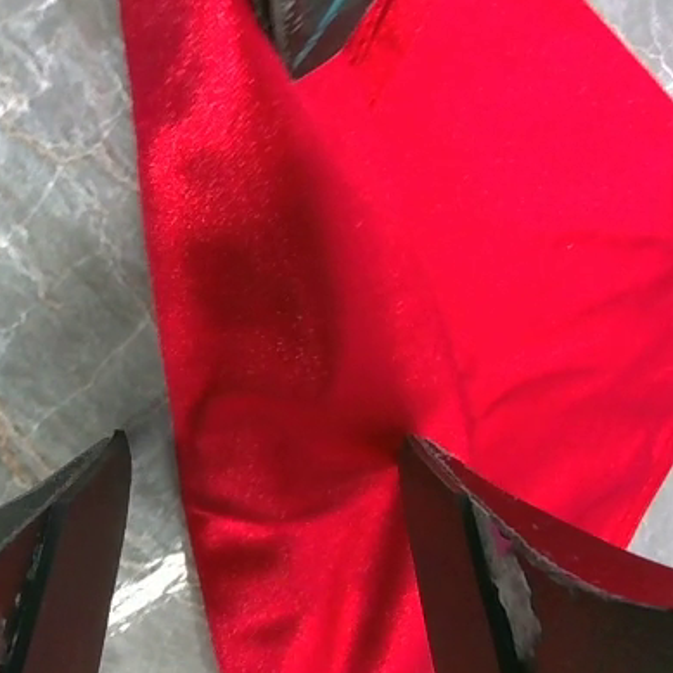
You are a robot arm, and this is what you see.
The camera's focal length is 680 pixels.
The straight-line distance between the gripper tips and the red cloth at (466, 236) is 0.08 m.
